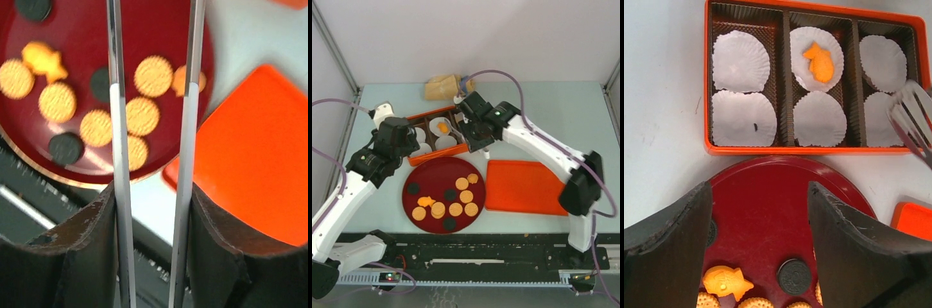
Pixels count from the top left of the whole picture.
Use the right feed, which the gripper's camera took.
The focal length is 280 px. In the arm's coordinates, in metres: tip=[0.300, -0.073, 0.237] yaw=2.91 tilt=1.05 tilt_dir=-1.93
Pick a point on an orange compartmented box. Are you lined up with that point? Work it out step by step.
Orange compartmented box: at (816, 152)
Going straight down, the gripper lands at: (723, 193)
Error right in the picture ≈ 0.112 m
Error up in the picture ≈ 0.051 m
Picture right, in the arm's axes = (cos(yaw), sin(yaw)) = (cos(2.91), sin(2.91)) = (-0.973, 0.230)
Picture up, in the arm's axes = (-sin(yaw), cos(yaw)) = (-0.230, -0.973)
Move = error right × picture right + error up × picture up = 0.112 × (-0.973, 0.230) + 0.051 × (-0.230, -0.973) = (-0.121, -0.024) m
New position = tip + move = (0.300, -0.073) + (-0.121, -0.024) = (0.179, -0.097) m
Length of the move = √((-0.121)² + (-0.024)²) = 0.123 m
Lined up (within 0.02 m)? 0.123 ≥ 0.02, so no
